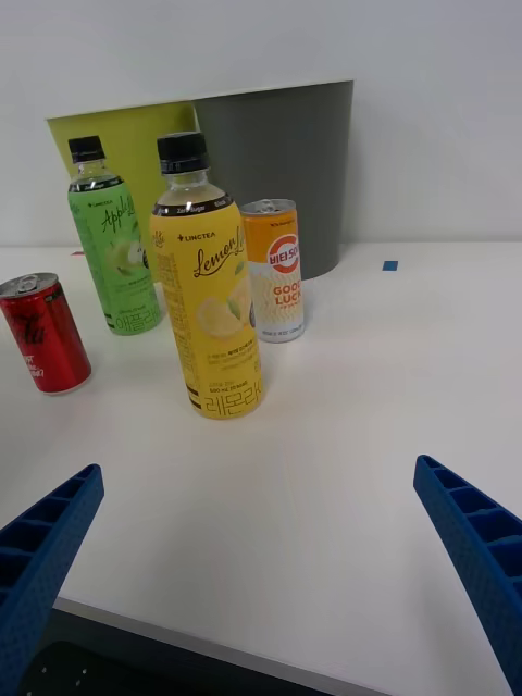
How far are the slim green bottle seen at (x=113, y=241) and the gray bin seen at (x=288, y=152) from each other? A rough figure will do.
Around 0.22m
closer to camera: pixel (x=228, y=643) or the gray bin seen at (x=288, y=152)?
Pixel (x=228, y=643)
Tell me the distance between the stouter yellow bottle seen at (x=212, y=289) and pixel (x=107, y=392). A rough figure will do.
Around 0.18m
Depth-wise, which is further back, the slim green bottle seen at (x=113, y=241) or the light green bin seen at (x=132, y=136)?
The light green bin
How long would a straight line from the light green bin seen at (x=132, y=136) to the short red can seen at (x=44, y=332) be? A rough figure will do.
Around 0.29m
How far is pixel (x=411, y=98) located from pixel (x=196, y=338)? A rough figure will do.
Around 0.49m
